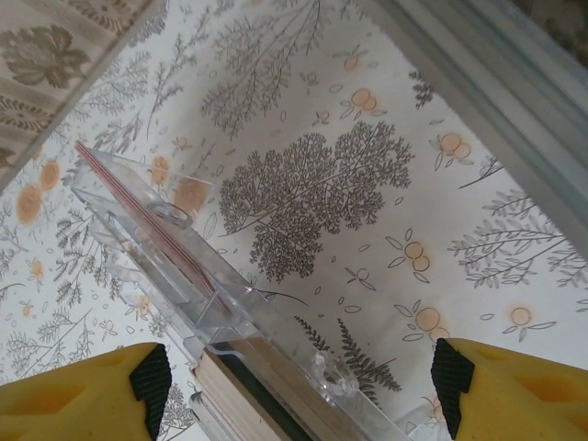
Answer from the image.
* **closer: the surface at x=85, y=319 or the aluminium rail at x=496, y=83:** aluminium rail at x=496, y=83
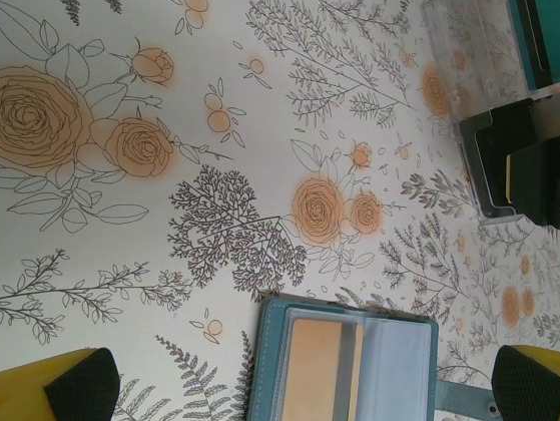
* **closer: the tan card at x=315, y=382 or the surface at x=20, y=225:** surface at x=20, y=225
